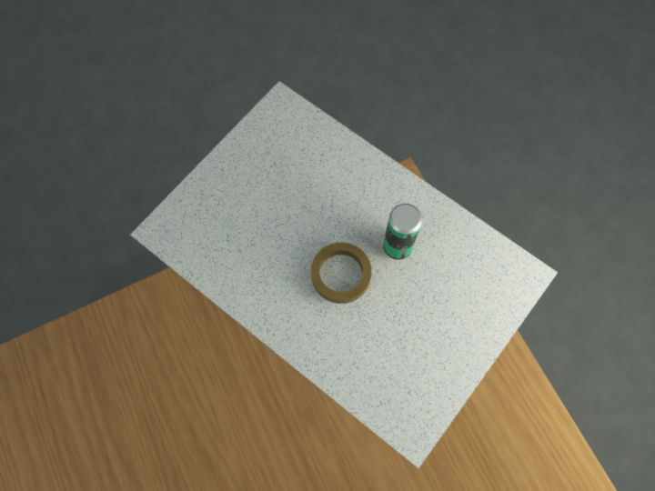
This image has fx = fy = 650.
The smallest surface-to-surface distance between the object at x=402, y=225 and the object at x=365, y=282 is 3.6 centimetres.
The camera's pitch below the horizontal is 69 deg.
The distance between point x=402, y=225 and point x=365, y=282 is 13.7 centimetres.
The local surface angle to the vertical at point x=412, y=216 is 90 deg.
